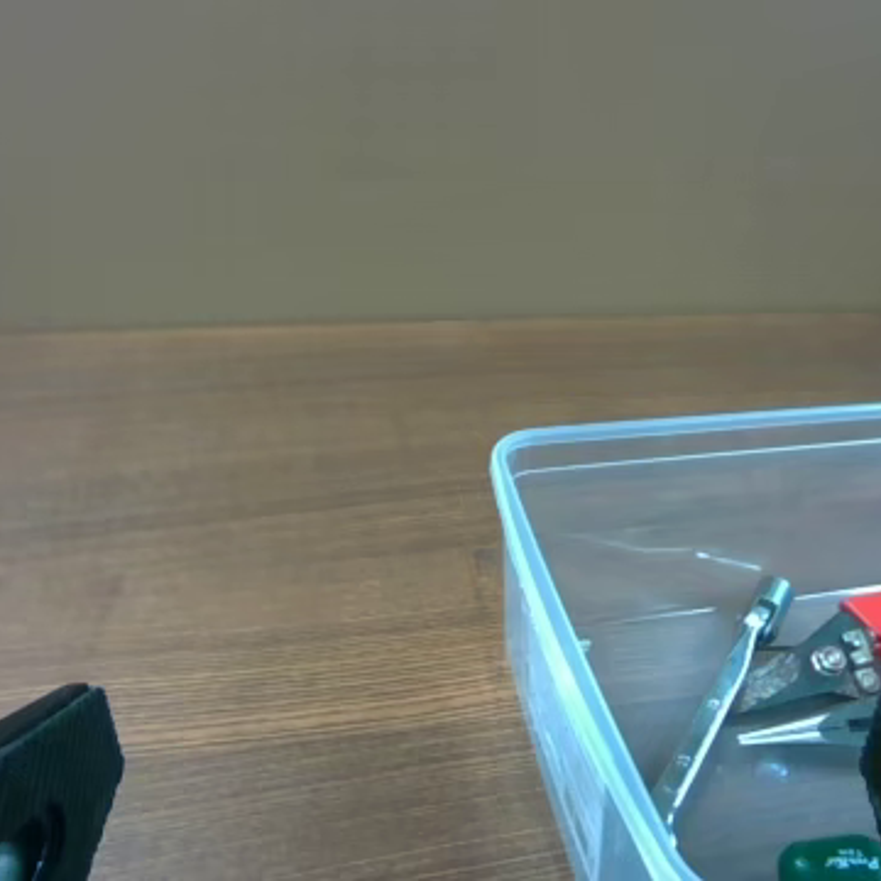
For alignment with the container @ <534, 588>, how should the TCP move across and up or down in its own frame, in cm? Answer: Shift 1.1cm right and 6.6cm down.
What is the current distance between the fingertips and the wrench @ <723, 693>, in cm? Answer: About 24.6cm straight-line.
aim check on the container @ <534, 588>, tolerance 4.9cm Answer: nope
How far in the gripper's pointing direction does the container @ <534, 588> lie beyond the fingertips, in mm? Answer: Estimated 117mm.
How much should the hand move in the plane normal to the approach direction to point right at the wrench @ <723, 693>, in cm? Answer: The gripper should go 8.9cm right and 15.6cm down.
